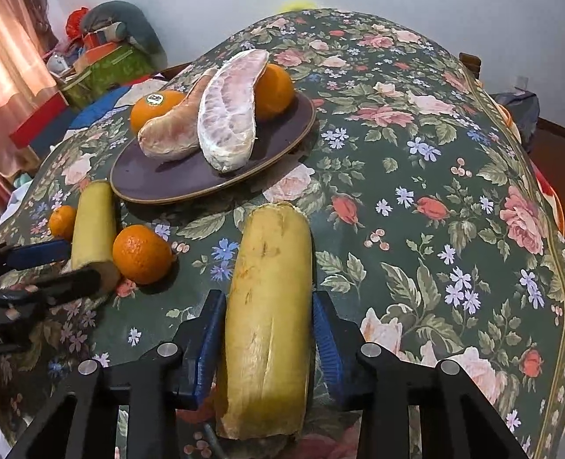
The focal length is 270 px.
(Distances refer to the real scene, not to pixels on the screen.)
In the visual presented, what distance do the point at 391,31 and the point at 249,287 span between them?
0.553 m

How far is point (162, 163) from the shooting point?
0.231 metres

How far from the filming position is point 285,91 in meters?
0.215

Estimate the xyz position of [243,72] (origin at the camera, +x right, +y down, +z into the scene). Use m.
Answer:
(-0.029, -0.124, 0.187)

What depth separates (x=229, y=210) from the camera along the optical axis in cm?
17.6

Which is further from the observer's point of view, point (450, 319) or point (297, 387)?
point (450, 319)

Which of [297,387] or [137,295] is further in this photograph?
[137,295]

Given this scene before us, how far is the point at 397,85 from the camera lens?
0.903 feet

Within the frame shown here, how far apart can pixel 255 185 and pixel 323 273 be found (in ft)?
0.263

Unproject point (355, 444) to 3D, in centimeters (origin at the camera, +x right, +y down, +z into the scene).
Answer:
(3.4, 9.5, 8.9)

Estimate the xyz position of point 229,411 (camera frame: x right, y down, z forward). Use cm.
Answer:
(-1.8, 6.6, 8.0)

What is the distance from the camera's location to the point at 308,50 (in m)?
0.372

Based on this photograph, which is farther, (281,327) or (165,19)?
(165,19)

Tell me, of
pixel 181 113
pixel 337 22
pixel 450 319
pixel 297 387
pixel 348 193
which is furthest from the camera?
pixel 337 22

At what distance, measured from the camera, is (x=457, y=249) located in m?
0.146

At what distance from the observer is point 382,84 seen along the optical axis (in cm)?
27.8

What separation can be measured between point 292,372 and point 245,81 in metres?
0.195

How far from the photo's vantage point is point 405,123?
0.213 metres

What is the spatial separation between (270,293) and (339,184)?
99mm

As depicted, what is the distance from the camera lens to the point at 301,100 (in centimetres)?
23.2

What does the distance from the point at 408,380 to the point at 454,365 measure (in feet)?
0.056

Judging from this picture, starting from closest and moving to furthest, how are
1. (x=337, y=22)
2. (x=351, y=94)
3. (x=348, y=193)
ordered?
(x=348, y=193)
(x=351, y=94)
(x=337, y=22)

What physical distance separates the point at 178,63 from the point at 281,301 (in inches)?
72.61
